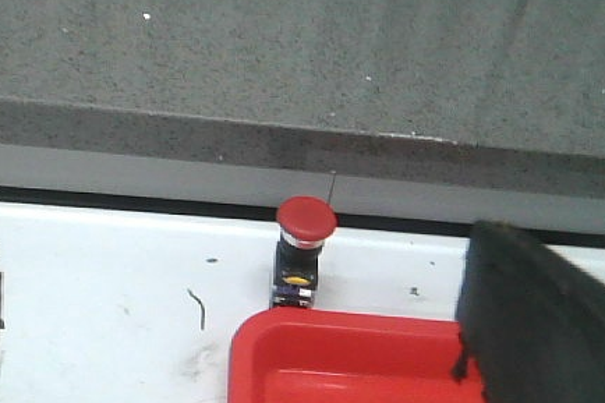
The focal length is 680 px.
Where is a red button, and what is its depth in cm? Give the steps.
Location: (308, 218)
Edges: (288, 199), (327, 238)
Size in pixels = √((327 − 288)² + (238 − 199)²) = 55 px
Physical size ≈ 3.7 cm
Distance = focal length × physical size ÷ size in pixels = 680 × 3.7 ÷ 55 = 45.7 cm
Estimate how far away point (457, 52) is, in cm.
62.2
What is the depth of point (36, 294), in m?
0.462
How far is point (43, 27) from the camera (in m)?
0.578
